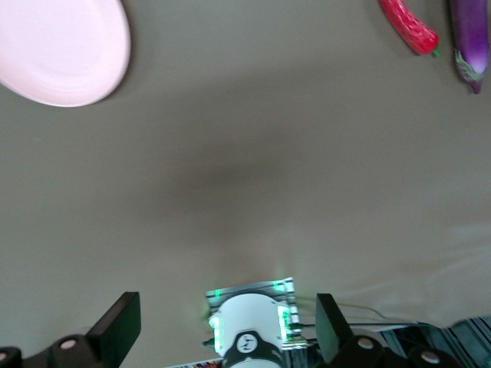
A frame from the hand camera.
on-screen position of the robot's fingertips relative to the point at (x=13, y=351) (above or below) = above
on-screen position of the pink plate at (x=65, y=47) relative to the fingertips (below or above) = above
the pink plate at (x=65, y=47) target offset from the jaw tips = 9.3 inches left; 9.0 inches up; 10.0 inches forward
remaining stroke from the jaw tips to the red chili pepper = 10.3 inches
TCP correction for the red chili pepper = 9.8 inches right; 9.6 inches up
